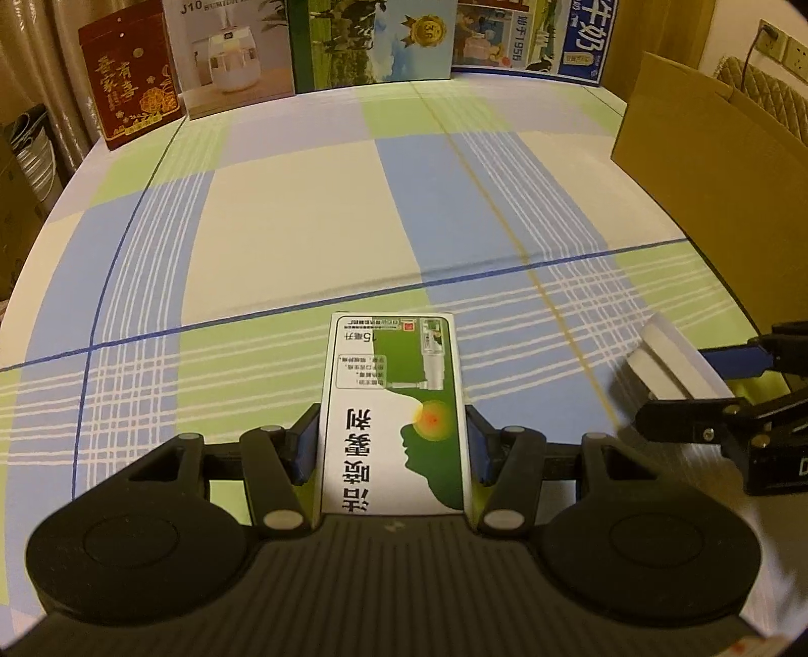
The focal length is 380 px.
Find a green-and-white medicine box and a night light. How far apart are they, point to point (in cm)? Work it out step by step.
Green-and-white medicine box: pixel (397, 410), depth ≈ 13.5 cm
Night light: pixel (666, 364), depth ≈ 13.1 cm
Offset across the image ≈ 11.6 cm
Depth offset = 13.5 - 13.1 = 0.4 cm
Straight-line distance = √(offset across the image² + depth offset²) = √(11.6² + 0.4²) = 11.6 cm
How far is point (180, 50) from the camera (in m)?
0.279
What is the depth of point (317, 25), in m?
0.314
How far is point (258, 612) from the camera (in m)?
0.038
